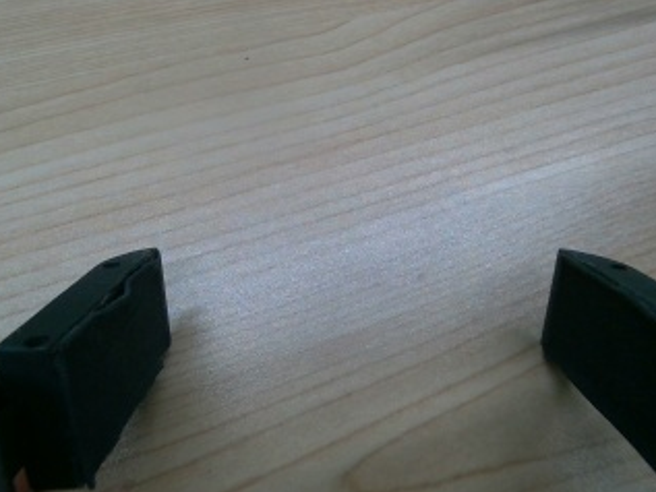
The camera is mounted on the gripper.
Distance of point column 179, row 428 from the lens, in cm? No need to be exact. Reply in plain English.
Point column 179, row 428 lies at roughly 9 centimetres from the camera.
Distance of point column 640, row 73 from the lens, in cm? No need to be exact. Reply in plain English.
Point column 640, row 73 lies at roughly 15 centimetres from the camera.
Distance of point column 309, row 94 from the lens, in cm? No need to be exact. Reply in plain English.
Point column 309, row 94 lies at roughly 14 centimetres from the camera.
Distance of point column 375, row 329 from the lens, in cm? No need to be exact. Reply in plain English.
Point column 375, row 329 lies at roughly 10 centimetres from the camera.
Distance of point column 222, row 87 from the lens, in cm? No need to be exact. Reply in plain English.
Point column 222, row 87 lies at roughly 14 centimetres from the camera.
